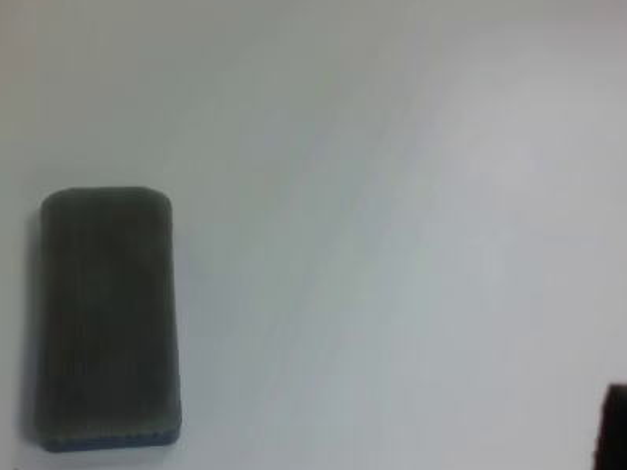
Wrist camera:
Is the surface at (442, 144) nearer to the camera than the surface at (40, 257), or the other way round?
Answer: surface at (40, 257)
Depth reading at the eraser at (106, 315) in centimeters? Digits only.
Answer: 32.6
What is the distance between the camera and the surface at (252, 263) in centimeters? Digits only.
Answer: 36.4
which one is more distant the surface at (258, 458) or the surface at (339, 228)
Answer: surface at (339, 228)
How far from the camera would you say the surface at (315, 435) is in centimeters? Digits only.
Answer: 32.7
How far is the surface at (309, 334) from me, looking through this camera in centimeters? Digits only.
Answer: 34.9
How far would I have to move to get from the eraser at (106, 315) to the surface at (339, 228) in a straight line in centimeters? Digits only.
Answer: 10.1
